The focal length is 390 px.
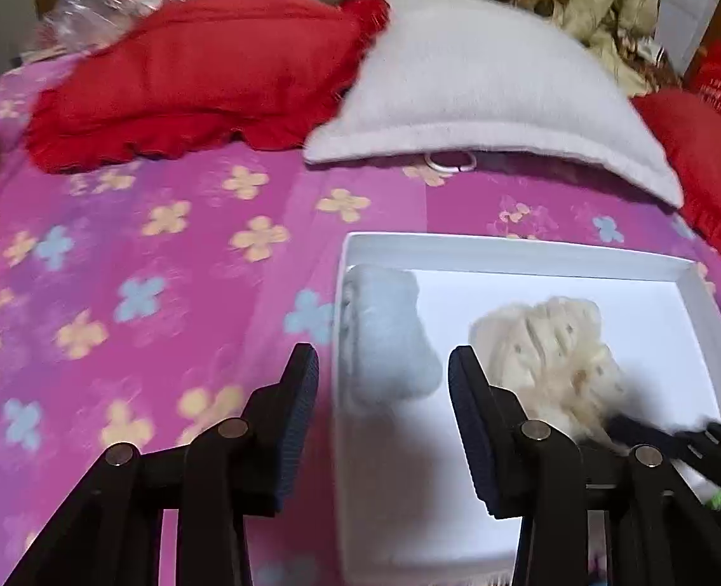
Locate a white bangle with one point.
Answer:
(450, 161)

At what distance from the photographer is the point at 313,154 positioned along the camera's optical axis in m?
0.313

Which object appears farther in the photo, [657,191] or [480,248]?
[657,191]

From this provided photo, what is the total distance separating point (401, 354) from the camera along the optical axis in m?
0.204

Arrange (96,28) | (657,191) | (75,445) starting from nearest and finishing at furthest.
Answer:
(75,445) → (657,191) → (96,28)

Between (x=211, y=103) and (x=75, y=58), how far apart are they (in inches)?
15.79

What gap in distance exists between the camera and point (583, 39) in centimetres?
68.6

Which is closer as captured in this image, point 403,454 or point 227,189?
point 403,454

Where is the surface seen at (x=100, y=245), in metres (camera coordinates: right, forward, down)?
(-0.208, 0.261, -0.033)

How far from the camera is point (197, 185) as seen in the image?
1.002 feet

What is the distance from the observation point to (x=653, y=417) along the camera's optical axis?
0.737ft

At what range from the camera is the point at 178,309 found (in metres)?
0.243

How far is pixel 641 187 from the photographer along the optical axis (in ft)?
1.180

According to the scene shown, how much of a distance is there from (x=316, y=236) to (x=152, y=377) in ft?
0.504

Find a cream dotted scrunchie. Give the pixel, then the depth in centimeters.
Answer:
[551,356], 20.8 centimeters

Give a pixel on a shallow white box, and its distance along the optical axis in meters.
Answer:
(513, 255), 0.269 meters

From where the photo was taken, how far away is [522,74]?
0.305 m

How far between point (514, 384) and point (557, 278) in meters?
0.129

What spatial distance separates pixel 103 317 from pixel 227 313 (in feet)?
0.307

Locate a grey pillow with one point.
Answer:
[481, 83]

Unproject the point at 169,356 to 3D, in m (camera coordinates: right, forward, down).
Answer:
(-0.121, 0.225, 0.042)

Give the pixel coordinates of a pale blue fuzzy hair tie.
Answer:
(386, 337)
